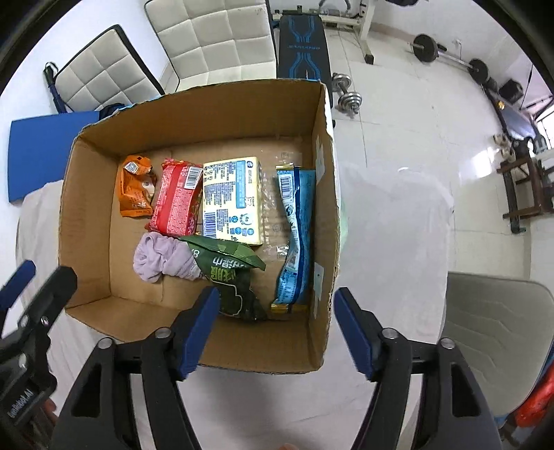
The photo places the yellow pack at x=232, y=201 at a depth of 21 centimeters.
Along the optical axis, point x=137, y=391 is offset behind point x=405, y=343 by 20 centimeters.
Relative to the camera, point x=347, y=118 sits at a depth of 100 centimeters.
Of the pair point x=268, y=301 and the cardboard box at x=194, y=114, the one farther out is point x=268, y=301.
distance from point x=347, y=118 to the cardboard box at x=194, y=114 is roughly 105 centimeters
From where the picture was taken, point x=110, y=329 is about 17 centimeters away.
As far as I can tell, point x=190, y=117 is 21 centimeters from the camera.
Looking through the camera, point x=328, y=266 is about 16 centimeters away.
